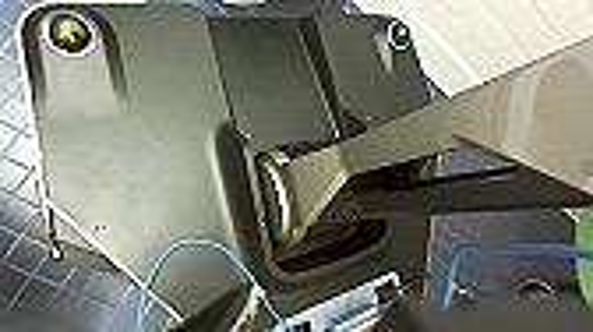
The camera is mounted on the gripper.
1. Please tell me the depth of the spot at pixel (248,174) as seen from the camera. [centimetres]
Roughly 38.9 centimetres from the viewpoint.
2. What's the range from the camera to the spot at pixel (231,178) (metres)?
The depth is 0.407 metres.
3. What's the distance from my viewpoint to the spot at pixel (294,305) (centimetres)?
The camera is 42.1 centimetres from the spot at pixel (294,305).
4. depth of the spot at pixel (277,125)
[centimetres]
I'd say 49.5 centimetres.
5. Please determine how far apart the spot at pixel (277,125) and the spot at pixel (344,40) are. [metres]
The distance is about 0.206 metres.
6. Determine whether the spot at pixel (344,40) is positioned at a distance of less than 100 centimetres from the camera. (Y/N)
Y
